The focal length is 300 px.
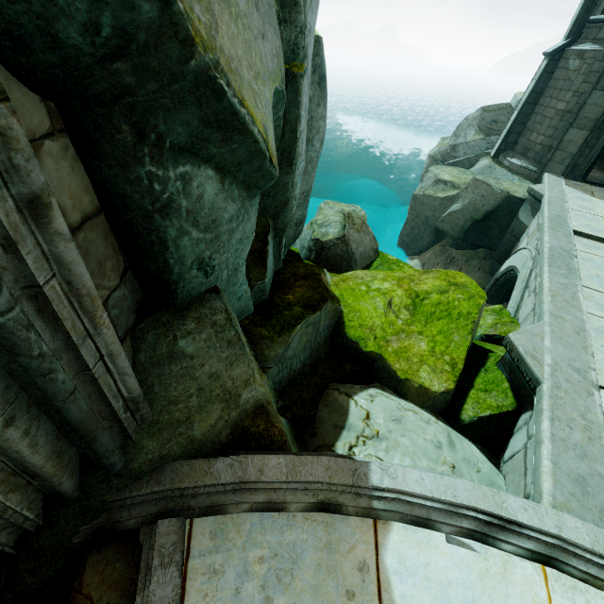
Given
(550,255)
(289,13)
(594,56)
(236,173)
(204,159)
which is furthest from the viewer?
(594,56)

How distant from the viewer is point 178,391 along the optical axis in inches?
111

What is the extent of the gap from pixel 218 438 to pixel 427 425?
2.89 metres

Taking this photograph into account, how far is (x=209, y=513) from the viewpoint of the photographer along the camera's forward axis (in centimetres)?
272

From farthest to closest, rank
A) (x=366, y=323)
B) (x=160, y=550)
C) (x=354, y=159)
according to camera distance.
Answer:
(x=354, y=159)
(x=366, y=323)
(x=160, y=550)

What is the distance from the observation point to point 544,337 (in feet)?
15.7

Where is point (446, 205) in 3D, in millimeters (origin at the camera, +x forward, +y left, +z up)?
(14172, -6798, 4539)

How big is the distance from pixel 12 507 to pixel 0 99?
256cm

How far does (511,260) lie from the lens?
10.3m

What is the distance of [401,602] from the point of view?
2.42 m

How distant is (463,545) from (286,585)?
1.62 metres

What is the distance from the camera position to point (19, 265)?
1.43m

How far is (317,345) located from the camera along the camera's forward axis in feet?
16.2

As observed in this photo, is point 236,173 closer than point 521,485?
Yes

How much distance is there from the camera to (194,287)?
267 centimetres

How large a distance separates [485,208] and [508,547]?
12.7 m

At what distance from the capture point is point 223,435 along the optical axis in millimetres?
3193

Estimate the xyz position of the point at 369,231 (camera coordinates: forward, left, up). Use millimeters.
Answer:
(7766, -1735, 1808)

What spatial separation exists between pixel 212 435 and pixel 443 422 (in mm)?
3527

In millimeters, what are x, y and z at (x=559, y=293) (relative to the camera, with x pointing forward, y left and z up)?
(5746, -4893, 171)

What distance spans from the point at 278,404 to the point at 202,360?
1742 millimetres

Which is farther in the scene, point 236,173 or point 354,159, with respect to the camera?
point 354,159

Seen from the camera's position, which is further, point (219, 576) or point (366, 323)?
point (366, 323)
